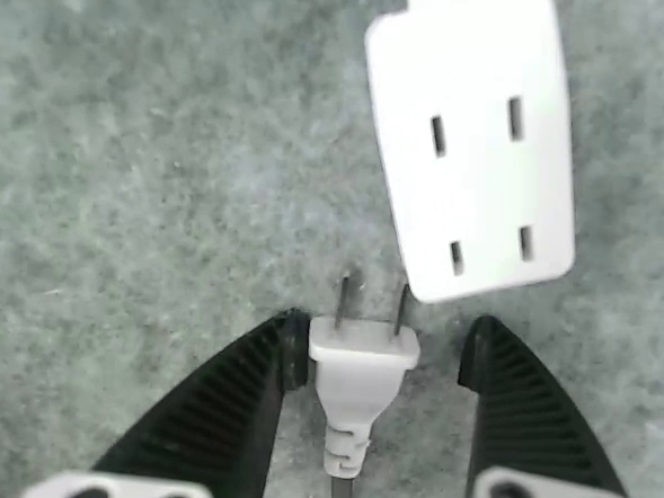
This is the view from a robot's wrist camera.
Input: Could you work out the distance between the two-prong plug located at 363,368 and pixel 497,331?
Output: about 31 millimeters
Input: Say the depth of the two-prong plug located at 363,368.
Output: about 112 millimeters
Input: Can you tell if pixel 557,355 is more than 60 millimeters away from the camera? Return a boolean.
Output: true
Input: I'd like the distance from the camera to pixel 497,331.
Output: about 110 millimeters
Input: Tell me the distance from the viewpoint to pixel 167,203.
Output: about 107 millimeters
Input: what depth is pixel 251,273 at
Output: about 114 millimeters
Input: Find the distance between pixel 125,186 and the camera.
Output: about 105 millimeters
